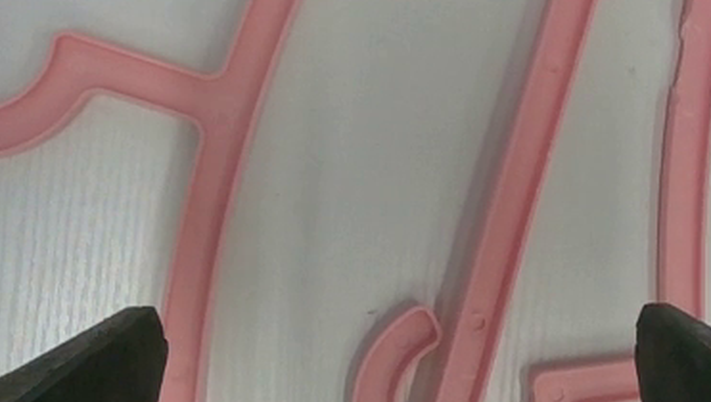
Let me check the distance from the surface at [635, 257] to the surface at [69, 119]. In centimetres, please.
19.8 centimetres
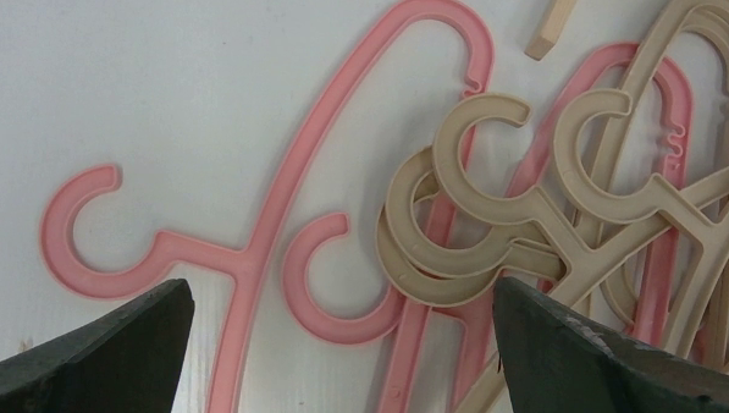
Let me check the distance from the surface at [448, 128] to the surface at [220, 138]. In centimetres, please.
13.9 centimetres
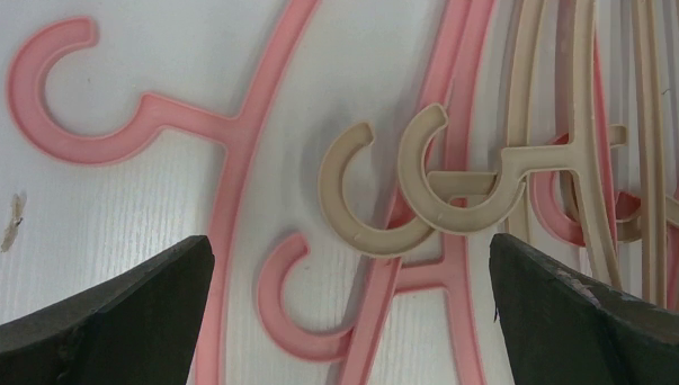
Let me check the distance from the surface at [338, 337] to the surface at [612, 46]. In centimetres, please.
26.9 centimetres
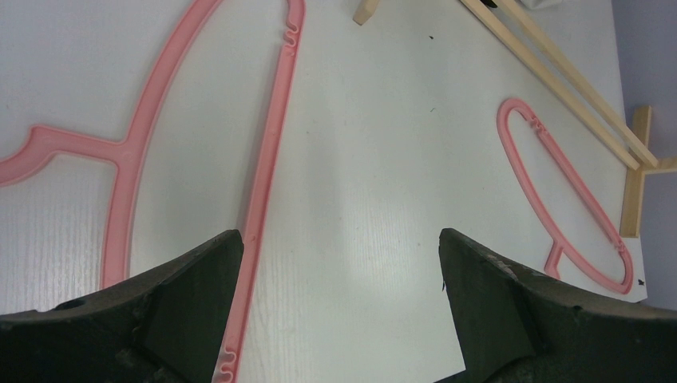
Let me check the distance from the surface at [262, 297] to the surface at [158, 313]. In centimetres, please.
21.8 centimetres
